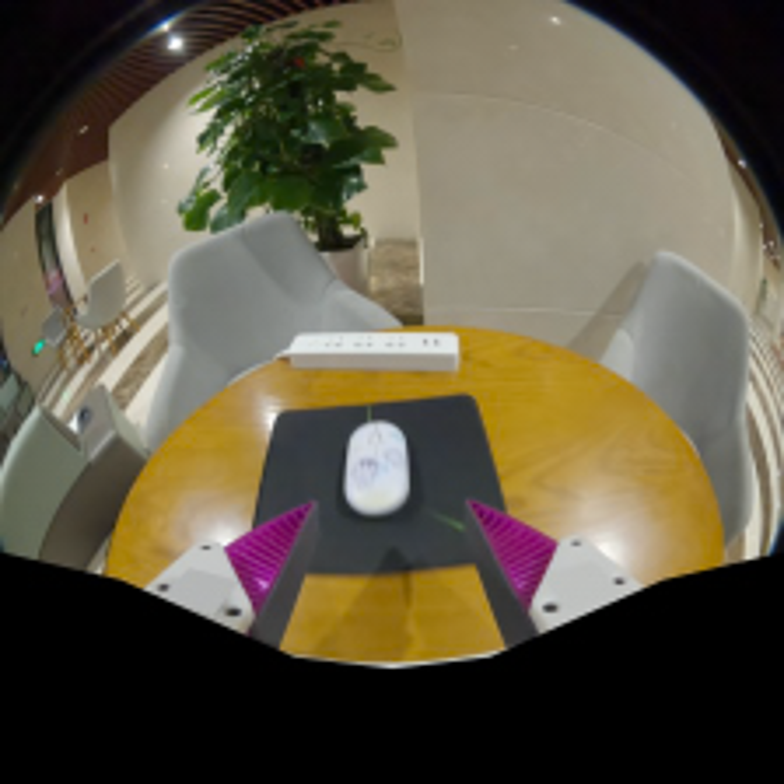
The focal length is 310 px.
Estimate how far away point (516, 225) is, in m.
0.665
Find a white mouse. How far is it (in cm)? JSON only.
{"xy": [376, 460], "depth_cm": 28.1}
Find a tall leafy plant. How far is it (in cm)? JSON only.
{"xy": [295, 155], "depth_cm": 95.1}
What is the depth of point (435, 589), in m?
0.215
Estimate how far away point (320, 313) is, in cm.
94.2
